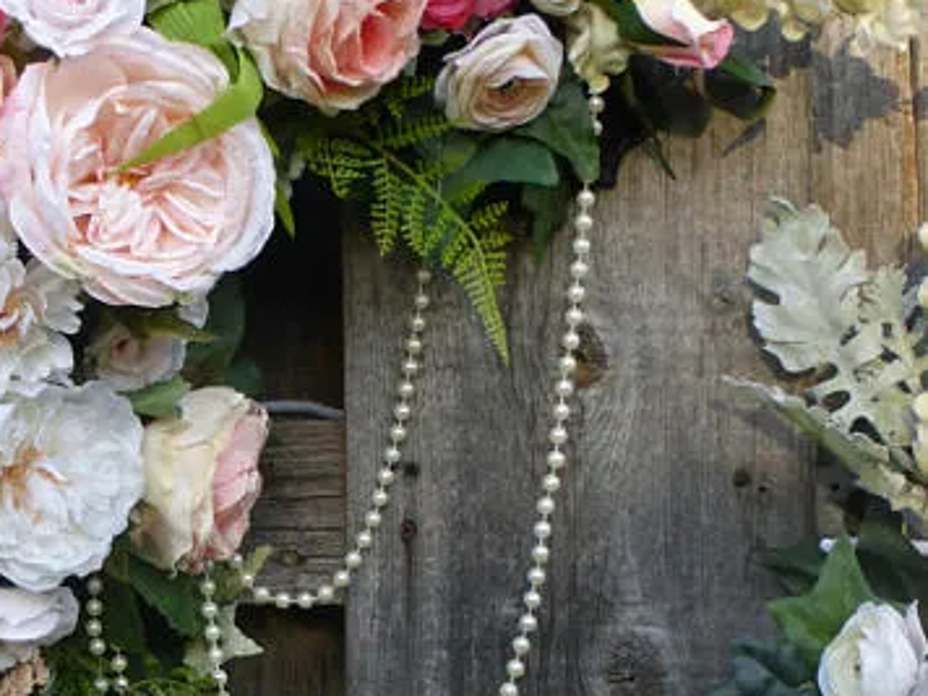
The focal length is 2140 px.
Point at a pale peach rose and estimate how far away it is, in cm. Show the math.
Location: (144, 202)
Opposite edges: (24, 74), (241, 267)
Span in the image = √((241 - 24)² + (267 - 74)²) = 290 px
Real span ≈ 13.1 cm
Depth = focal length × real span / span in the image = 2140 × 13.1 / 290 = 96.7 cm
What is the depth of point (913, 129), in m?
1.091
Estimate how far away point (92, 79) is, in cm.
97.1
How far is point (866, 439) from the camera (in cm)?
102.2
